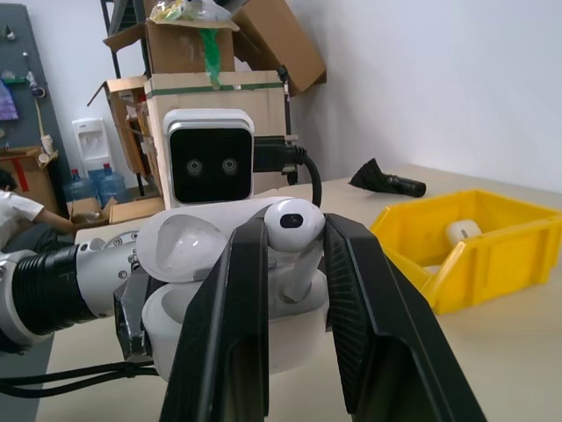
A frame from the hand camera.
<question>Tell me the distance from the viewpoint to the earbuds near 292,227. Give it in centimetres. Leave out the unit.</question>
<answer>9.4</answer>
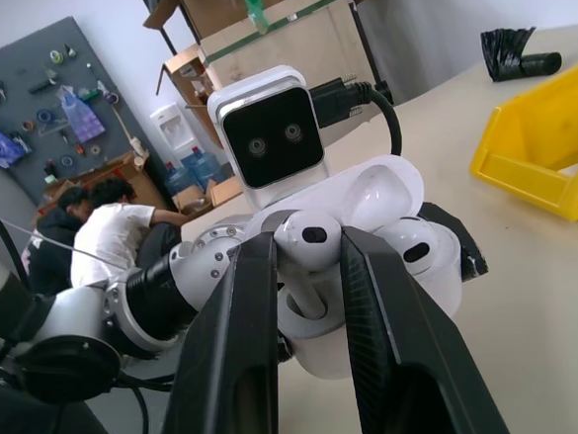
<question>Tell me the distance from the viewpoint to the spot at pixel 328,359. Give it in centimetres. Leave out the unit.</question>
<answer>11.1</answer>
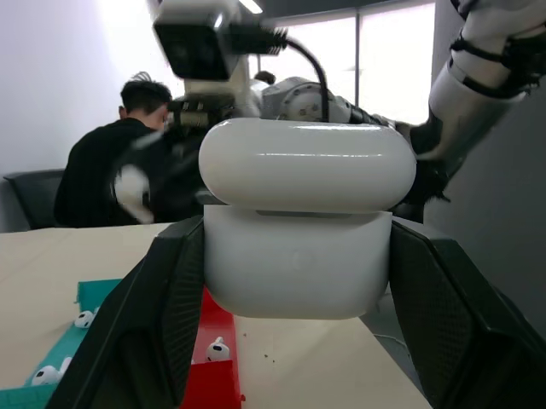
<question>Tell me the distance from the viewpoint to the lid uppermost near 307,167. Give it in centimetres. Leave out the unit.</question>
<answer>7.8</answer>
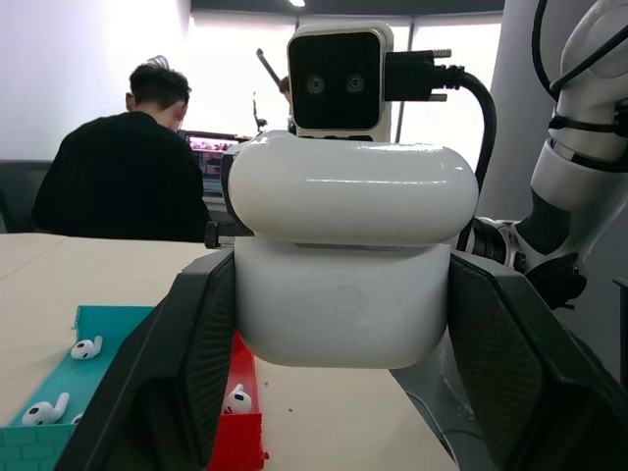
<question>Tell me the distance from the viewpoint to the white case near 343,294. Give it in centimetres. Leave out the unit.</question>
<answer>8.4</answer>
